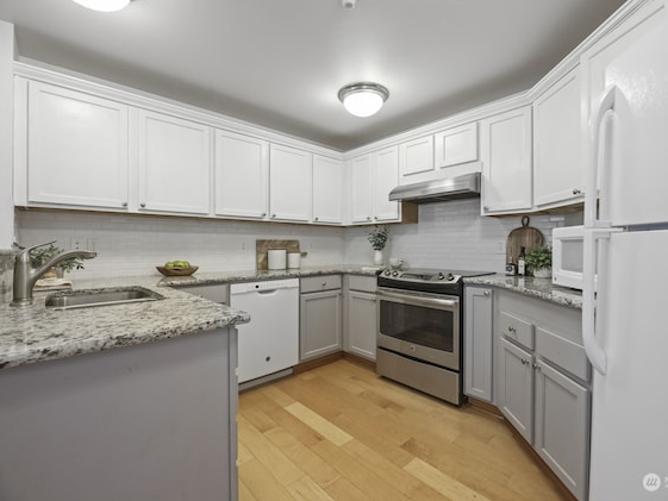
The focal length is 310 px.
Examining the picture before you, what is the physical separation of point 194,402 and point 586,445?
61.9 inches

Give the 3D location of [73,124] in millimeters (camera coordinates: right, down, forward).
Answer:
(-1746, -850, 2198)

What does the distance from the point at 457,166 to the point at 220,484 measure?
265cm

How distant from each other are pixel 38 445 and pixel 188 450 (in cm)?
38

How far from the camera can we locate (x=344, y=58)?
219cm

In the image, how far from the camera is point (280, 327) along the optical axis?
2821mm

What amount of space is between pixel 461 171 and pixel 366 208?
1.12 m

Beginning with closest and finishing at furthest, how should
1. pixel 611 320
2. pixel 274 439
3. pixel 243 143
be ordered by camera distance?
pixel 611 320 < pixel 274 439 < pixel 243 143

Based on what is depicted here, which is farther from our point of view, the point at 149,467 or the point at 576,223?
the point at 576,223

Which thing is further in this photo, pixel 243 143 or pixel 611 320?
pixel 243 143

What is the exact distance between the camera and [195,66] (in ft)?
7.70

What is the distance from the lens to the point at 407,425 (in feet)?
6.81

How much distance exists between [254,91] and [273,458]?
8.93ft

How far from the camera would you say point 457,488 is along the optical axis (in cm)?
152

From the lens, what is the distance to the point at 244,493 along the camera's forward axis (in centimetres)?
156

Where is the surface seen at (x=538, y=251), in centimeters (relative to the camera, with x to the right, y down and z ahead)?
(151, 1, 222)

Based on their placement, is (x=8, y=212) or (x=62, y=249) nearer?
(x=8, y=212)

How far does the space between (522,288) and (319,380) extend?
1.88 metres

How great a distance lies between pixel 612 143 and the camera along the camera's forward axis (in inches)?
32.8

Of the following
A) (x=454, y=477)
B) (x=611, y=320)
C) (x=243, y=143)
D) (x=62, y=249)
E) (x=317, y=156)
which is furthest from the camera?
(x=317, y=156)

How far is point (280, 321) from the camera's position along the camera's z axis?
2.83 m

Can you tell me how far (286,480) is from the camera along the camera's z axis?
1.64 metres

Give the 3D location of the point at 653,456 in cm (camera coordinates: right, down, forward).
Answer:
(78, 50, 72)
